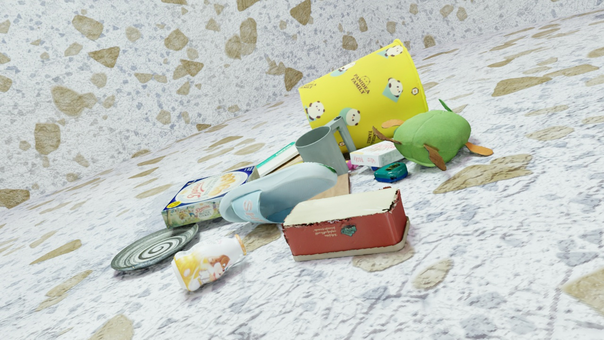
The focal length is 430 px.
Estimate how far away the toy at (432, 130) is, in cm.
82.8
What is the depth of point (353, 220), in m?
0.58
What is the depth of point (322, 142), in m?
0.88
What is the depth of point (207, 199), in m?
0.94
